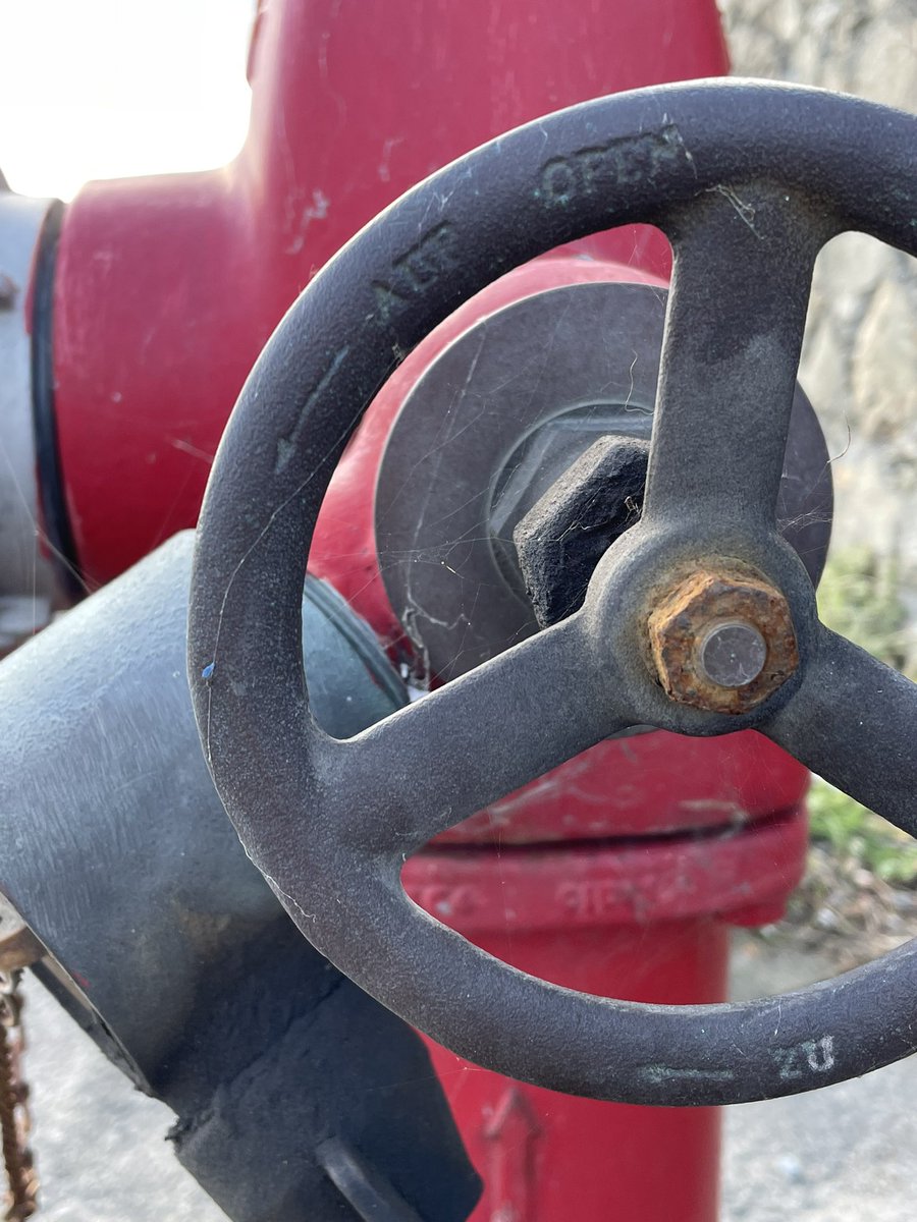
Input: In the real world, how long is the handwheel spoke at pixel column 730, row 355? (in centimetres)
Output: about 4.5 centimeters
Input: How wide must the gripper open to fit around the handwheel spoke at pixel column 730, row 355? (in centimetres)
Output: about 1.8 centimeters
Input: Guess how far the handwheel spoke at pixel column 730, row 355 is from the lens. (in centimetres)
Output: about 24.7 centimeters
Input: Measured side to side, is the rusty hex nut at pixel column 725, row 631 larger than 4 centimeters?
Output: nope
